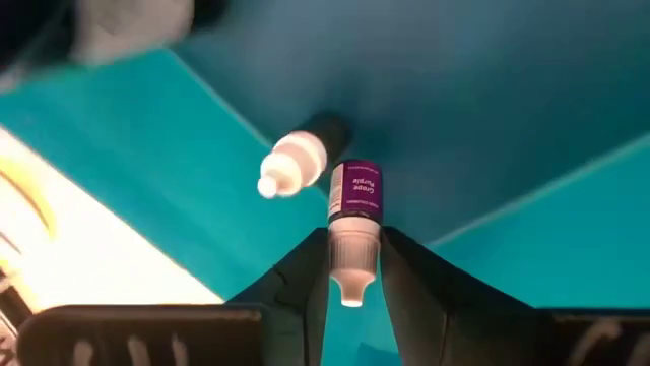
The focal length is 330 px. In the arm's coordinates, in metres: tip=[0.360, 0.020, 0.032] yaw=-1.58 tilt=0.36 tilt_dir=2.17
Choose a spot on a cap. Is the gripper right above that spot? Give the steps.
Cap: pixel (352, 244)
Where the gripper would land: (357, 243)
Gap right in the image: about 0.001 m
Gap up in the image: about 0.009 m
Image right, in the arm's axes = (cos(yaw), sin(yaw)) = (cos(-1.58), sin(-1.58)) = (-0.009, -1.000)
Image up, in the arm's axes = (-sin(yaw), cos(yaw)) = (1.000, -0.009)
Move = gap right * image right + gap up * image up = 0.001 * (-0.009, -1.000) + 0.009 * (1.000, -0.009) = (0.009, -0.001) m
Goal = tip + move = (0.360, 0.020) + (0.009, -0.001) = (0.369, 0.019) m
Length of the move = sqrt(0.009^2 + (-0.001)^2) = 0.009 m
Lined up (within 0.02 m)? 0.009 < 0.02, so yes
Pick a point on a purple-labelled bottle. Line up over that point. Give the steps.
Purple-labelled bottle: pixel (354, 193)
Where the gripper would land: (357, 243)
Gap right in the image: about -0.002 m
Gap up in the image: about 0.017 m
Image right, in the arm's axes = (cos(yaw), sin(yaw)) = (cos(-1.58), sin(-1.58)) = (-0.009, -1.000)
Image up, in the arm's axes = (-sin(yaw), cos(yaw)) = (1.000, -0.009)
Move = gap right * image right + gap up * image up = -0.002 * (-0.009, -1.000) + 0.017 * (1.000, -0.009) = (0.017, 0.002) m
Goal = tip + move = (0.360, 0.020) + (0.017, 0.002) = (0.377, 0.022) m
Length of the move = sqrt(0.017^2 + 0.002^2) = 0.017 m
Already lined up (within 0.02 m)? 0.017 < 0.02, so yes
